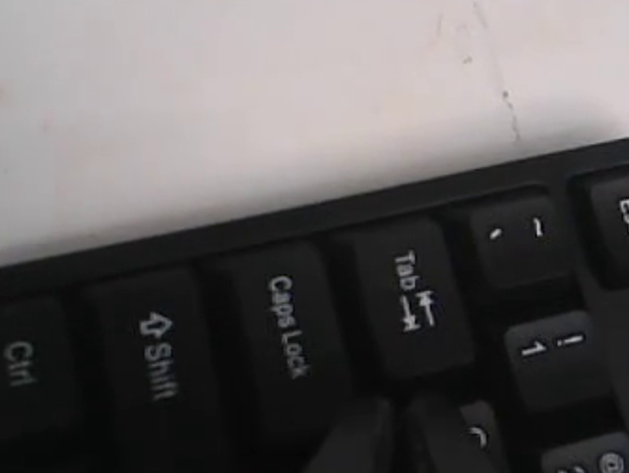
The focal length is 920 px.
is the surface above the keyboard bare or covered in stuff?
bare, with a few marks

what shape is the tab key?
a rounded rectangle

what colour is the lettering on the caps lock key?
the lettering on the caps lock key is white.

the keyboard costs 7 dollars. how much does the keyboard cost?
7 dollars

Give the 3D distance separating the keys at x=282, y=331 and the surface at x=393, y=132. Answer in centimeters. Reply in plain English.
Straight-line distance, the keys at x=282, y=331 to the surface at x=393, y=132: 5.1 cm.

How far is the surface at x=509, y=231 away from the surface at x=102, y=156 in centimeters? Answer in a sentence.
The Euclidean distance from the surface at x=509, y=231 to the surface at x=102, y=156 measures 7.0 cm.

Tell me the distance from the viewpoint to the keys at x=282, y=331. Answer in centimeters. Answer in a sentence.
The keys at x=282, y=331 have a depth from the camera of 13.4 cm.

